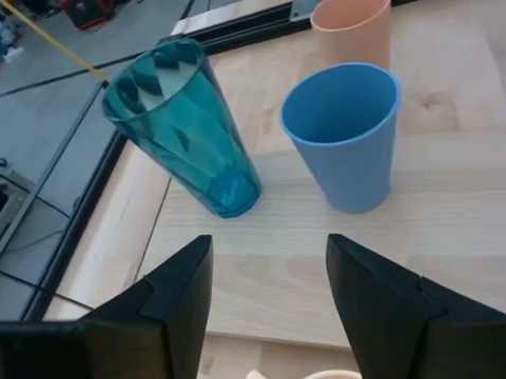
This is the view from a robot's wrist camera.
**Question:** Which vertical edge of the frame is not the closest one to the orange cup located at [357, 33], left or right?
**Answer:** Left.

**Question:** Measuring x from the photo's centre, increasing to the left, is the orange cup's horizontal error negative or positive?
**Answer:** Negative.

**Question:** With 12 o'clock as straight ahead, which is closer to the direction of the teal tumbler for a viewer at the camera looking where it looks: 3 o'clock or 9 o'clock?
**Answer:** 9 o'clock.

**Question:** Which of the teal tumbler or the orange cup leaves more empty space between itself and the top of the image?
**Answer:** The teal tumbler.

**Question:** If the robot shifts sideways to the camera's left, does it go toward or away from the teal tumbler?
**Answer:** Toward.

